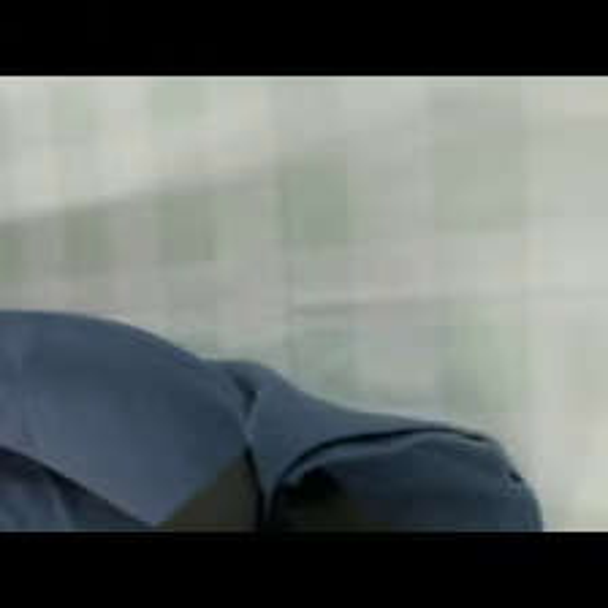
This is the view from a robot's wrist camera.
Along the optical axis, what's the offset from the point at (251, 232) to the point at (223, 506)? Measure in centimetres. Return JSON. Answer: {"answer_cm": -18.9}
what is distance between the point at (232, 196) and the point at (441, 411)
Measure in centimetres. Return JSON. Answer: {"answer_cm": 15.5}
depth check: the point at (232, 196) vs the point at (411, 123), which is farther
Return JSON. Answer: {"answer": "point at (232, 196)"}
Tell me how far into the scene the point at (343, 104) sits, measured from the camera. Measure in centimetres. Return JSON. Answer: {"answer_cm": 29.9}
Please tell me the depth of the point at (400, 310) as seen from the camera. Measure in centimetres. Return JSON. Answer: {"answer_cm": 29.6}
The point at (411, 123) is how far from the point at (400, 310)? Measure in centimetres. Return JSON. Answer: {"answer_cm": 8.6}
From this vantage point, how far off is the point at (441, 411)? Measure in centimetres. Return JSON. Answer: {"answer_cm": 29.2}
